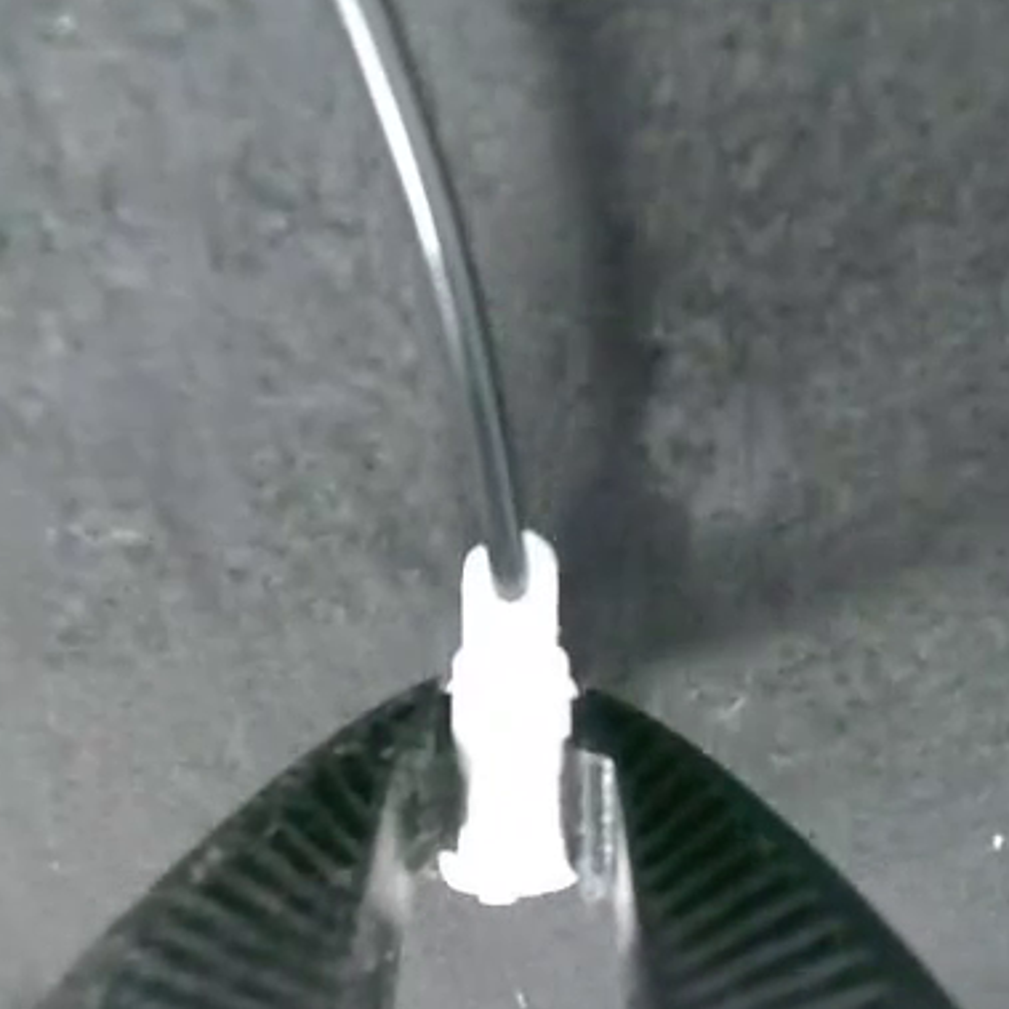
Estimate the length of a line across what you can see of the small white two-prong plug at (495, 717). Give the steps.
True span ≈ 1.2 cm
Endpoints: (450, 717), (570, 719)
Apparent span = sqrt((570 - 450)^2 + (719 - 717)^2) = 120 px
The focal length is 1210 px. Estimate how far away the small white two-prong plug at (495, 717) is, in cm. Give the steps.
Distance = focal length * true span / apparent span = 1210 * 1.2 / 120 = 12.1 cm
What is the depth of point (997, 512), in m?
0.109
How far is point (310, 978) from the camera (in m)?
0.090
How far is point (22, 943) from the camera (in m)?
0.190
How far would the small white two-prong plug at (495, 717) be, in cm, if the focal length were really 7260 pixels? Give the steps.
Distance = focal length * true span / apparent span = 7260 * 1.2 / 120 = 72.6 cm
